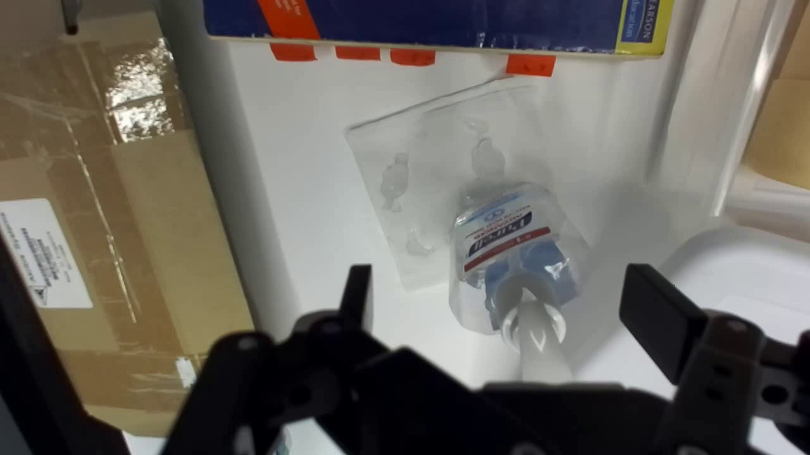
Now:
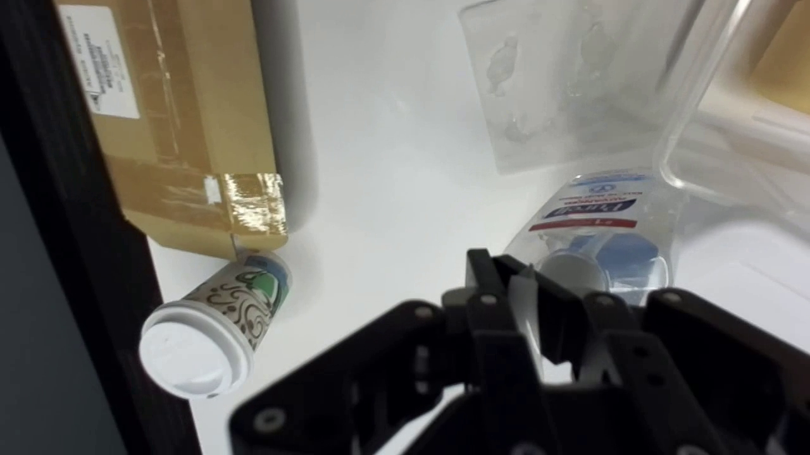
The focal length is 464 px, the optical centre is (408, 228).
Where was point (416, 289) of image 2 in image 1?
hidden
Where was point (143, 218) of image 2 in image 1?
[110, 411]
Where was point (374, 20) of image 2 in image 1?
[339, 157]
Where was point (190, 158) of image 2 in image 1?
[156, 341]
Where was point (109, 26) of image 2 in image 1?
[48, 217]
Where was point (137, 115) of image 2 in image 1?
[89, 303]
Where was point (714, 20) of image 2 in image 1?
[690, 106]
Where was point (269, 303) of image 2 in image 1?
out of view
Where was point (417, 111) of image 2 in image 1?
[400, 239]
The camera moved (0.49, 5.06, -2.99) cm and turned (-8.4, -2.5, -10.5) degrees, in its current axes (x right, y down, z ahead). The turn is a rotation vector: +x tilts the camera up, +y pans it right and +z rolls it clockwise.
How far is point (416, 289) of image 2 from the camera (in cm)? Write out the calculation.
Match in image 1: hidden, so can't triangulate
Depth by eye ≈ 44.3 cm
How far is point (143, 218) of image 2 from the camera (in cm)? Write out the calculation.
Match in image 1: (110, 411)
Lens distortion: small
Corrected for the turn = (110, 411) rotated by (8.4, 2.5, 10.5) degrees = (128, 282)
Shift in y = 282 − 218 = 64 px
Pixels from centre = 282 − 228 = 54 px
Depth = (focal length × move down − pixels from centre × move ahead) / shift = (464 × 5.06 − 54 × (-2.99)) / 64 = (2347.84 − (-161.46)) / 64 = 2509.3 / 64 = 39.2 cm
